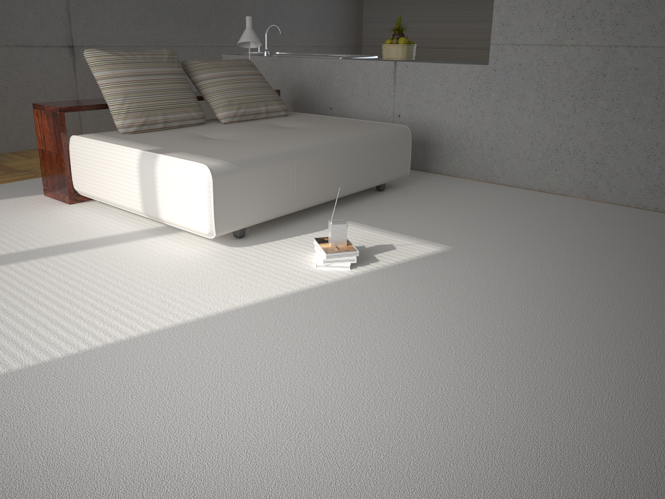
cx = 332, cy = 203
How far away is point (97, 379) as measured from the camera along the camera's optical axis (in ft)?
6.87

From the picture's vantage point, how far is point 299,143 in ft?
12.9

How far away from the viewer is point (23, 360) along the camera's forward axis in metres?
2.21

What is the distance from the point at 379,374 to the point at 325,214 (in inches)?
80.5

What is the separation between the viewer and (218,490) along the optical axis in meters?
1.59

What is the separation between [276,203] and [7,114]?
4.00 m

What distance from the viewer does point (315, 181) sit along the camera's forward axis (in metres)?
3.92

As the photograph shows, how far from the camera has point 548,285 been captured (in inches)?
117

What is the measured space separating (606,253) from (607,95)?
152cm

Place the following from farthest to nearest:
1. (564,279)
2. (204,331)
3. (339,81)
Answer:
(339,81)
(564,279)
(204,331)

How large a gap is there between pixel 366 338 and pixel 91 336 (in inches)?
45.3

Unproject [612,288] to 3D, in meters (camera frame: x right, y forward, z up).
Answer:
(1.43, 2.93, -0.44)

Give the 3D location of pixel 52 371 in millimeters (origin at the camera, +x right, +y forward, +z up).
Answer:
(-1044, 2143, -626)

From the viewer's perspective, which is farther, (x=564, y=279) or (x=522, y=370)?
(x=564, y=279)

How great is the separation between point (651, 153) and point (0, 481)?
4376 millimetres

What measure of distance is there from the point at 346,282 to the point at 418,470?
1347 millimetres

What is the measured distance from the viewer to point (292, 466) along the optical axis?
5.53 ft

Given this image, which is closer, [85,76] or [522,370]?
[522,370]

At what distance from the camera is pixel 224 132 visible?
14.2 ft

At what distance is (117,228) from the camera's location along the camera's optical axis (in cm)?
375

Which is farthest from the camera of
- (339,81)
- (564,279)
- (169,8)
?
(169,8)

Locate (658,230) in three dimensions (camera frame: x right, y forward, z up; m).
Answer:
(2.20, 3.86, -0.18)

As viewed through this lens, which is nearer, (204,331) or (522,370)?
(522,370)
